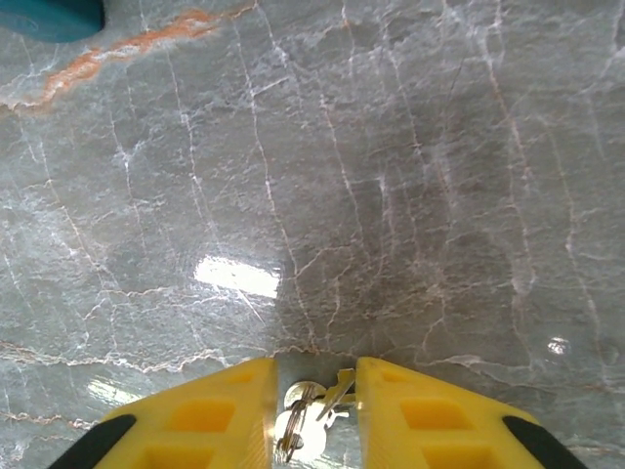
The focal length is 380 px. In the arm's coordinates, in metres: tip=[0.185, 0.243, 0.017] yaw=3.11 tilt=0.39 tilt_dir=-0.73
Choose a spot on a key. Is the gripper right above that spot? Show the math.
Key: at (311, 410)
Where the gripper would land: (322, 365)
Error right in the image ≈ -0.003 m
Error up in the image ≈ -0.012 m
Image right, in the arm's axes = (cos(yaw), sin(yaw)) = (cos(3.11), sin(3.11)) = (-1.000, 0.032)
Image up, in the arm's axes = (-sin(yaw), cos(yaw)) = (-0.032, -1.000)
Move = error right · image right + error up · image up = -0.003 · (-1.000, 0.032) + (-0.012) · (-0.032, -1.000) = (0.003, 0.012) m
New position = tip + move = (0.185, 0.243) + (0.003, 0.012) = (0.188, 0.255) m
Distance to move = √(0.003² + 0.012²) = 0.012 m
Lined up (within 0.02 m)? 0.012 < 0.02, so yes
